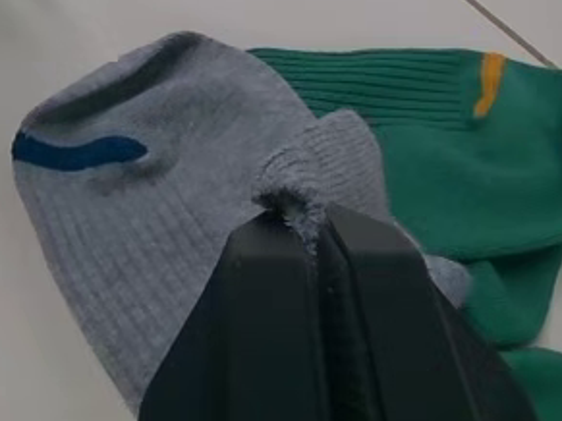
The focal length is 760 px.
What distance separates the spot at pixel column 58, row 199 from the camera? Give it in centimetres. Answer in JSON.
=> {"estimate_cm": 18.7}
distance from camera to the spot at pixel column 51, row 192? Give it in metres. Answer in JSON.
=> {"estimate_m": 0.189}
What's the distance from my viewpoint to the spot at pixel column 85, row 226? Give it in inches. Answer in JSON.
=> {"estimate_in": 7.2}
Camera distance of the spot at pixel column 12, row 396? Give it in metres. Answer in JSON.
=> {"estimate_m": 0.161}
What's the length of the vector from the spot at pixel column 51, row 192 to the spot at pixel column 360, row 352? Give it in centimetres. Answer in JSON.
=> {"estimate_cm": 13.7}
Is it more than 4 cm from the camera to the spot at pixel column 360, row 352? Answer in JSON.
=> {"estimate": true}
